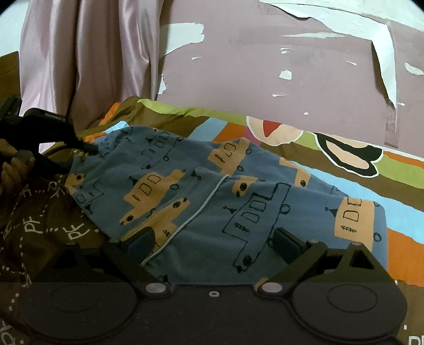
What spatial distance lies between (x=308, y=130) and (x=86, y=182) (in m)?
0.44

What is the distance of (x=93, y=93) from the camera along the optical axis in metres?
0.44

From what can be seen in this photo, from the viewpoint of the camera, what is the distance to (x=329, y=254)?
3.08 inches

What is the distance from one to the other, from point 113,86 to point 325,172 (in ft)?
1.98

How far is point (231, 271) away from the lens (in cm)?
13.9

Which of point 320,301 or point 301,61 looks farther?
point 301,61

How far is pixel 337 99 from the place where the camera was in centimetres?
34.8

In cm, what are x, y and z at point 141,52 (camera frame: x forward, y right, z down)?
(40.9, -18.5, -33.0)

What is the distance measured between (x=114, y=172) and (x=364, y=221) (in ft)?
0.97

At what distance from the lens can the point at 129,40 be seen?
380mm

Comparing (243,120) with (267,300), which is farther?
(243,120)

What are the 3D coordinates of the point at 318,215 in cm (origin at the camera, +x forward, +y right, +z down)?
(16.7, 9.7, 3.2)

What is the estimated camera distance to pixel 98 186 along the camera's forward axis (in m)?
0.23

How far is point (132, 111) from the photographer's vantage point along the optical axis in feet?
1.40

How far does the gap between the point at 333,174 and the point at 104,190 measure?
303 mm

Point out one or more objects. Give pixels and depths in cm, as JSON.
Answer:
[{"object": "peeling mauve wall", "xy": [265, 66], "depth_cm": 37.7}, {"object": "pink curtain", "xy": [87, 66], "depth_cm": 36.7}]

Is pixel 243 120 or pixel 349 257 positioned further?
pixel 243 120

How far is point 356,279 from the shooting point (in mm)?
51
